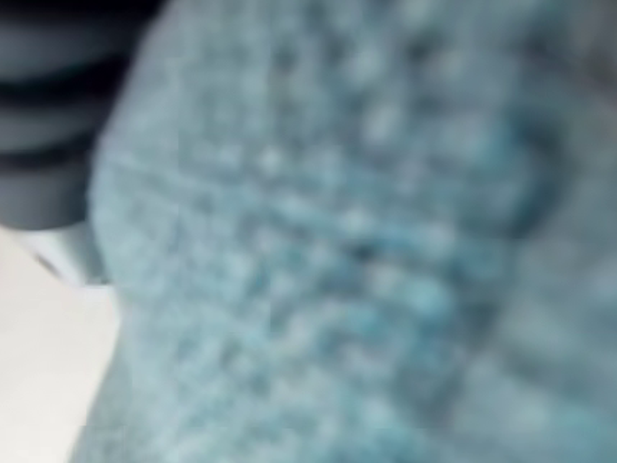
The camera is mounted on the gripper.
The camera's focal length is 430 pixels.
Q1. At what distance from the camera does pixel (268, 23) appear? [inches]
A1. around 1.5 inches

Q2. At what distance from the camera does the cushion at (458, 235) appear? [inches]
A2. around 1.4 inches

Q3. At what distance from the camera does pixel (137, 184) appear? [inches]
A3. around 2.0 inches

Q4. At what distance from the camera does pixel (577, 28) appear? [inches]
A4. around 2.4 inches

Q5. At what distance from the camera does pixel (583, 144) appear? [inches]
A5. around 2.2 inches

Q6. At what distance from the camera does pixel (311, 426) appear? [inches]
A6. around 1.8 inches

